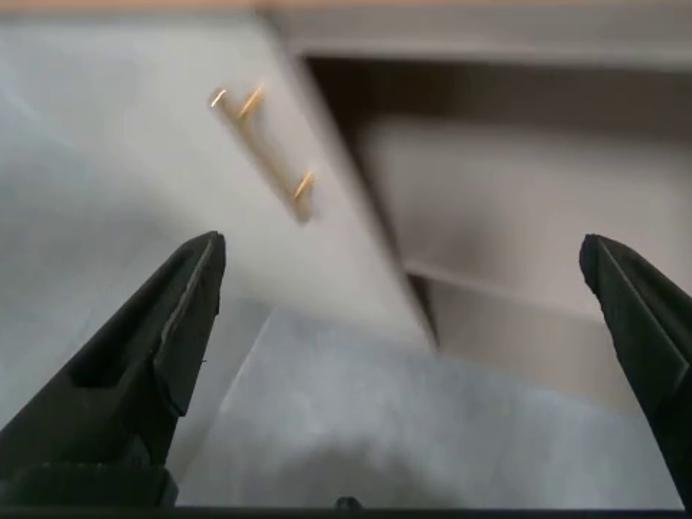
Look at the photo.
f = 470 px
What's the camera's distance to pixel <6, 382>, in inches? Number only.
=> 24.9
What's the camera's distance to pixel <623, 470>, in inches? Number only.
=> 27.6
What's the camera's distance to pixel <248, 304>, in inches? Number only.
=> 39.3
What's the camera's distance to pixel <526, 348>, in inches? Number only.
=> 28.4
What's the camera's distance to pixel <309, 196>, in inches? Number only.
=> 16.6
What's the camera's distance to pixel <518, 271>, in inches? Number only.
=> 19.8
